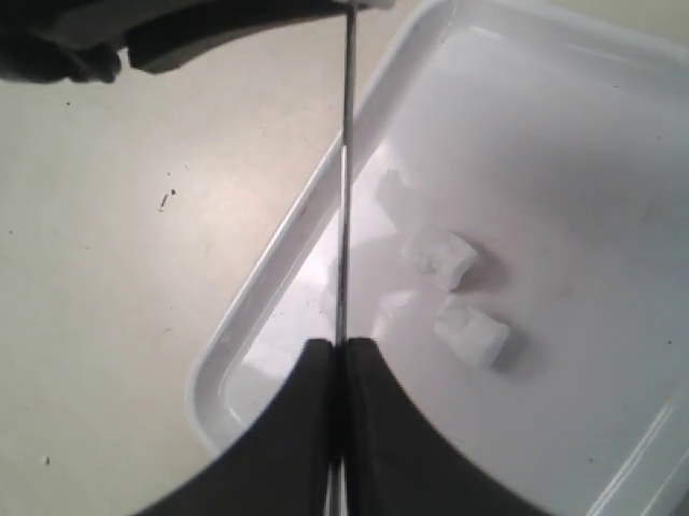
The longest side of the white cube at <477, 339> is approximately 1.1 in.
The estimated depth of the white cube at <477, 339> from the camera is 8.8 in.
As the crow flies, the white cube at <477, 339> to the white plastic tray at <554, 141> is 3.5 in.
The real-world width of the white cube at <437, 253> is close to 1.2 in.
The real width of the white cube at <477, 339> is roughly 0.8 in.
